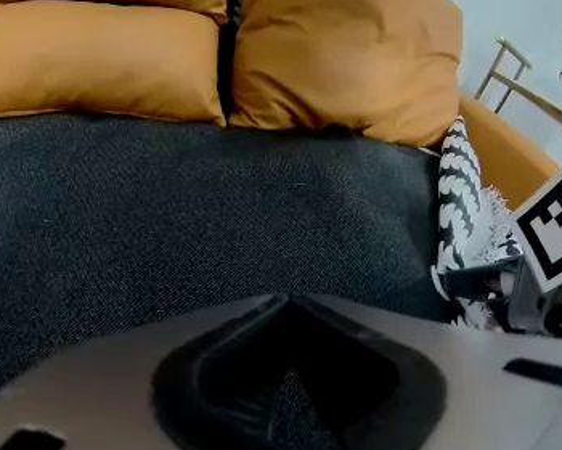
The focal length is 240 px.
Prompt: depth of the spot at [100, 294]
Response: 14.6 cm

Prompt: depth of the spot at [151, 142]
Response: 23.8 cm

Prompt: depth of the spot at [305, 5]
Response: 24.7 cm

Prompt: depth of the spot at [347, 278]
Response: 21.0 cm

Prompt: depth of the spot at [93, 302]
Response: 14.1 cm

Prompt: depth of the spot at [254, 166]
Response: 25.9 cm

